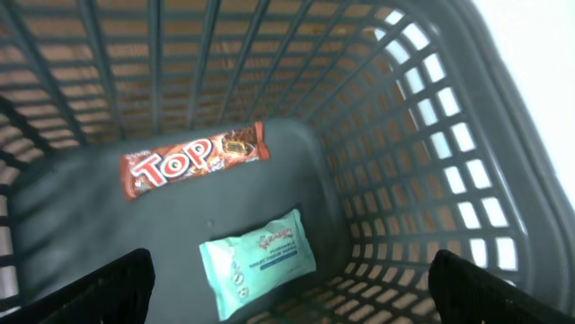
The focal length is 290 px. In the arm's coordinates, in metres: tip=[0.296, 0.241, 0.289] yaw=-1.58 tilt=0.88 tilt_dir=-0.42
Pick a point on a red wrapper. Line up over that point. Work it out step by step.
Red wrapper: pixel (153, 167)
Spot straight below the gripper: (184, 260)
Offset right in the picture ~ -0.047 m
Offset up in the picture ~ 0.098 m
Picture right, in the arm's axes = (cos(yaw), sin(yaw)) = (cos(-1.58), sin(-1.58)) = (-0.009, -1.000)
Picture up, in the arm's axes = (-sin(yaw), cos(yaw)) = (1.000, -0.009)
Move = offset right * picture right + offset up * picture up = -0.047 * (-0.009, -1.000) + 0.098 * (1.000, -0.009) = (0.098, 0.046) m
Goal = tip + move = (0.296, 0.241) + (0.098, 0.046) = (0.394, 0.287) m
Length of the move = sqrt(0.098**2 + 0.046**2) = 0.108 m
Already lined up (within 0.02 m)? 0.108 >= 0.02, so no
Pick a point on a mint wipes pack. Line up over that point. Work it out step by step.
Mint wipes pack: pixel (254, 261)
Spot straight below the gripper: (184, 260)
Offset right in the picture ~ 0.072 m
Offset up in the picture ~ 0.001 m
Picture right, in the arm's axes = (cos(yaw), sin(yaw)) = (cos(-1.58), sin(-1.58)) = (-0.009, -1.000)
Picture up, in the arm's axes = (-sin(yaw), cos(yaw)) = (1.000, -0.009)
Move = offset right * picture right + offset up * picture up = 0.072 * (-0.009, -1.000) + 0.001 * (1.000, -0.009) = (0.000, -0.072) m
Goal = tip + move = (0.296, 0.241) + (0.000, -0.072) = (0.296, 0.169) m
Length of the move = sqrt(0.000**2 + (-0.072)**2) = 0.072 m
Already lined up (within 0.02 m)? 0.072 >= 0.02, so no
